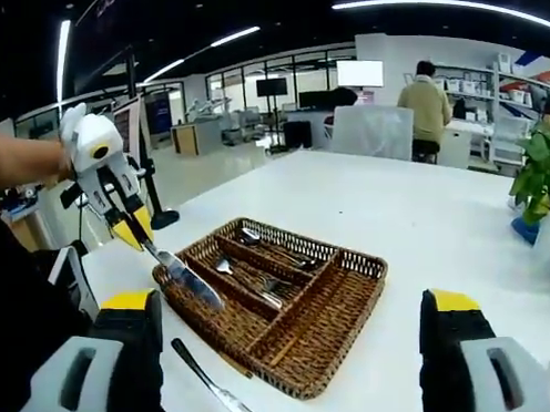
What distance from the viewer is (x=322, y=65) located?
15.593ft

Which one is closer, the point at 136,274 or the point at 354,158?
the point at 136,274

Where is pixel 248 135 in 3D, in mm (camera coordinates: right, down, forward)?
(-643, -1713, 5520)

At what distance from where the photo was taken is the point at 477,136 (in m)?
1.905

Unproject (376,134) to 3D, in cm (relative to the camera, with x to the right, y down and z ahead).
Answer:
(52.6, -37.0, 109.7)

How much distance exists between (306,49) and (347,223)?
569.7 cm

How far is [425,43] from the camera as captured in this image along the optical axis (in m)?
3.174

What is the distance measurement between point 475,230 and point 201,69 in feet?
22.695

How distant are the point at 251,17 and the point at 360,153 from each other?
3.924 meters

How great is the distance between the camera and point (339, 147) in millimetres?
1233

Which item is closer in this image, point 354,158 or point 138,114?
point 138,114

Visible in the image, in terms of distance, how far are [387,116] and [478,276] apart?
0.965 meters

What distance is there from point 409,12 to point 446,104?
8.871 ft

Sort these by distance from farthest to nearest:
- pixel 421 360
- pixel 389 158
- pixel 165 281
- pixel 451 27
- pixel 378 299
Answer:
pixel 451 27 > pixel 389 158 > pixel 165 281 > pixel 378 299 > pixel 421 360

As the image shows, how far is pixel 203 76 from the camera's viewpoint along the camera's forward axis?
5.723 metres

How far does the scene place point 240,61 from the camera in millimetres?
5315

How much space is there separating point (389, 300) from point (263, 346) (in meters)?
0.214

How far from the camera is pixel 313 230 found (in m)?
0.561

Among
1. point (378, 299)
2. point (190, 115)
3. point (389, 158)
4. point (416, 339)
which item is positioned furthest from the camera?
point (190, 115)

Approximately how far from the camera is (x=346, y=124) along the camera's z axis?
1.188 meters

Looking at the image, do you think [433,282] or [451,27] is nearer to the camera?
[433,282]

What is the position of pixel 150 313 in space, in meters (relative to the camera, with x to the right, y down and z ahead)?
(-0.051, 0.045, 0.079)

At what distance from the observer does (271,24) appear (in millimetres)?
3718
